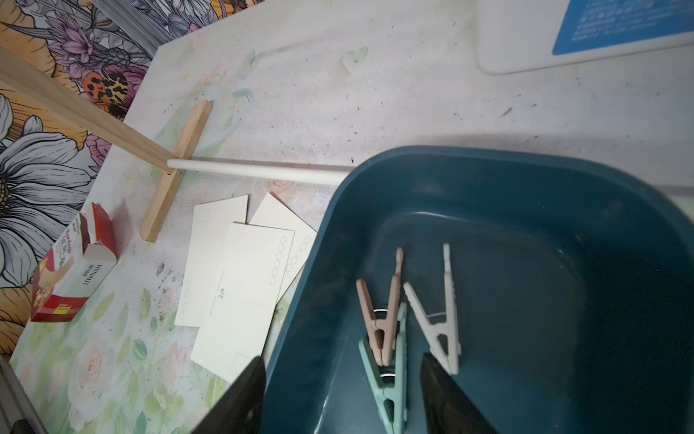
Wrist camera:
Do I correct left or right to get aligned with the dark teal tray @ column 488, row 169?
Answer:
Should be right.
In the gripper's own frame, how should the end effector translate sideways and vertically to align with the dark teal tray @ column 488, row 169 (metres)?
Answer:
Go 0.080 metres right and 0.054 metres up.
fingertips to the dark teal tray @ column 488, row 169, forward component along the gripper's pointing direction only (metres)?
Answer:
0.071 metres ahead.
